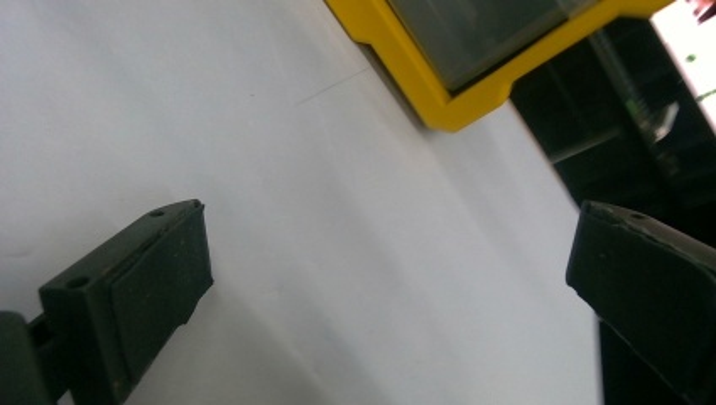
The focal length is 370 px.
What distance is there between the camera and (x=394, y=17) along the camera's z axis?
0.658 ft

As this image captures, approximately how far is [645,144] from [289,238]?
1359 mm

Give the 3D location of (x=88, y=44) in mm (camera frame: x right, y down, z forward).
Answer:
(-80, -47, 108)

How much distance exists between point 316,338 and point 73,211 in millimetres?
78

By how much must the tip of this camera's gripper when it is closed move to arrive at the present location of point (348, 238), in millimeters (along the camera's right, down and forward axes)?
(-12, 8, 39)

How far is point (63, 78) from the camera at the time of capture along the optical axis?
100 mm

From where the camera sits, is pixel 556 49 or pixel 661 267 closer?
pixel 661 267

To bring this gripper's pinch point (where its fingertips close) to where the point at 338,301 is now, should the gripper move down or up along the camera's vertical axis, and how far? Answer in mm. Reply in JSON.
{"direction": "down", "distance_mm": 30}

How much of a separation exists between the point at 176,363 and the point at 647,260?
0.354 feet

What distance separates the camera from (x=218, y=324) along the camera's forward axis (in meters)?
0.103

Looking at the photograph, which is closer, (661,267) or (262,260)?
(661,267)

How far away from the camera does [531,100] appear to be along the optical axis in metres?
1.576

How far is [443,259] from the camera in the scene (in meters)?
0.192

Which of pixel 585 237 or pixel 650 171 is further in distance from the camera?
pixel 650 171

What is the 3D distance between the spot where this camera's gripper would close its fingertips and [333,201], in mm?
45

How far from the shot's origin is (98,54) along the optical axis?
0.109 m

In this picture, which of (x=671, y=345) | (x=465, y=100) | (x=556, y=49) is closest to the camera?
(x=671, y=345)

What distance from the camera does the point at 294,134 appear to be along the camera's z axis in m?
0.153

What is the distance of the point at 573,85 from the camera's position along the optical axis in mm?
1479

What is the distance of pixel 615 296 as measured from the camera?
3.00 inches

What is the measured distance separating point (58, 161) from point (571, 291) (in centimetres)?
34.3

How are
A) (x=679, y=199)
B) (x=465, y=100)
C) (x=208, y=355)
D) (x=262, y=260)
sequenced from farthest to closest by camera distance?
(x=679, y=199)
(x=465, y=100)
(x=262, y=260)
(x=208, y=355)

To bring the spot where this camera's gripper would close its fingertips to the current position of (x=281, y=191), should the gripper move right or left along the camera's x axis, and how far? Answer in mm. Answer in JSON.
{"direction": "left", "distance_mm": 37}

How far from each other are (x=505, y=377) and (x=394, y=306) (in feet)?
0.283

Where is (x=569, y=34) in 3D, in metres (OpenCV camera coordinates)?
(0.098, -0.077, 0.168)

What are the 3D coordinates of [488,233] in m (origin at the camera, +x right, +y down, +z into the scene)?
(0.086, 0.021, 0.240)

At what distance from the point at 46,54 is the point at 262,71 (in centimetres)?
7.2
